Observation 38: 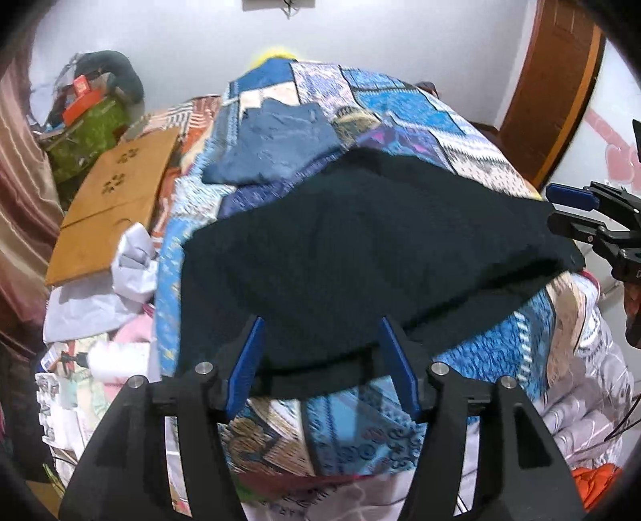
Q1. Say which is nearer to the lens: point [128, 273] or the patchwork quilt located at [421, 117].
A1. point [128, 273]

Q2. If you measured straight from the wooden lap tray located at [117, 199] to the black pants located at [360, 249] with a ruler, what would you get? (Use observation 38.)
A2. 55.1cm

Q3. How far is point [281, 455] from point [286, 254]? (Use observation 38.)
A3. 16.5cm

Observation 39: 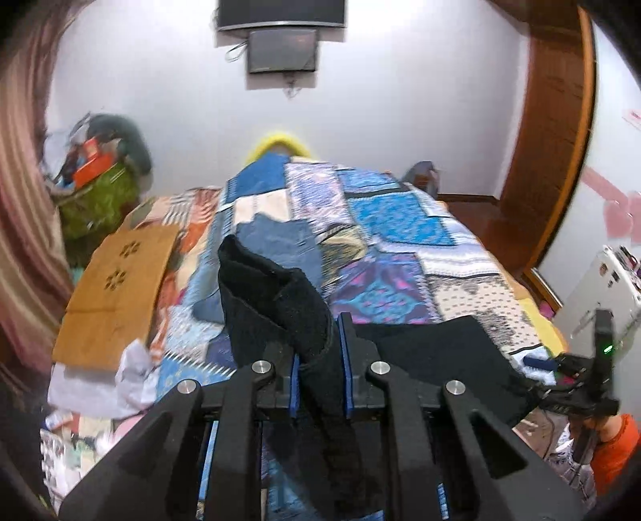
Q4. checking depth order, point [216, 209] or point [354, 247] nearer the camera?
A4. point [354, 247]

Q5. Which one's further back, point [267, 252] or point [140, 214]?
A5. point [140, 214]

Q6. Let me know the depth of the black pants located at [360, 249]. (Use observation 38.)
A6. 19.2cm

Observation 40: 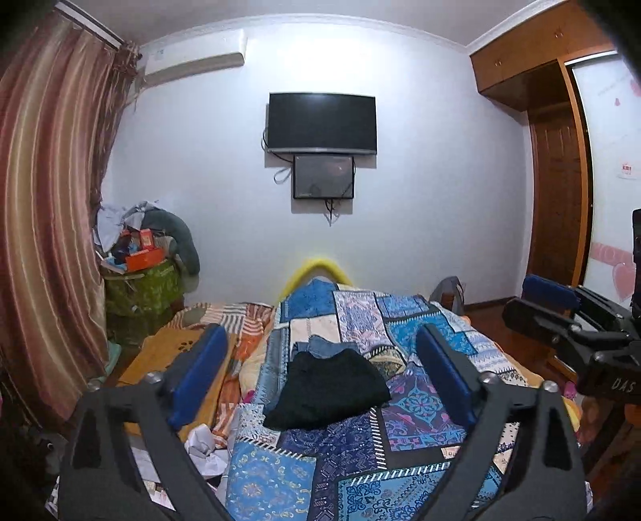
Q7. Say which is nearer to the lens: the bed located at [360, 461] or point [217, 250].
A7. the bed located at [360, 461]

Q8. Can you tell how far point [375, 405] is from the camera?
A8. 41.1cm

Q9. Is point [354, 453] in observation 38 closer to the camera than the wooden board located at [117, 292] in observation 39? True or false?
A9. true

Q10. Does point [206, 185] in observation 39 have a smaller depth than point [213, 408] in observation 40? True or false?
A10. false

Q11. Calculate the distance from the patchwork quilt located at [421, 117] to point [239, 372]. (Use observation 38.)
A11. 66.3cm

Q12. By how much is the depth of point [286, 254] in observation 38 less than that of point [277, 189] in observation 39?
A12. 50.5cm

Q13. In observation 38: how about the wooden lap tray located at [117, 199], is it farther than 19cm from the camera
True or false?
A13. true

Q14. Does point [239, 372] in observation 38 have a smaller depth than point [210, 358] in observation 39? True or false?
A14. true

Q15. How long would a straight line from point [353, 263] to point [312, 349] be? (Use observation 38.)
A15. 7.1cm

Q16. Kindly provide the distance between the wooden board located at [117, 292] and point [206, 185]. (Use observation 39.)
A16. 118.3cm

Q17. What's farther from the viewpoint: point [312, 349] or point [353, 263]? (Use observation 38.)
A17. point [353, 263]

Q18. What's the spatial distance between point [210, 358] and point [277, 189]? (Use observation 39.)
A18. 53.0cm

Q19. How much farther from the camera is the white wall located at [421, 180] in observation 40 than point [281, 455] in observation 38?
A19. 151.2cm

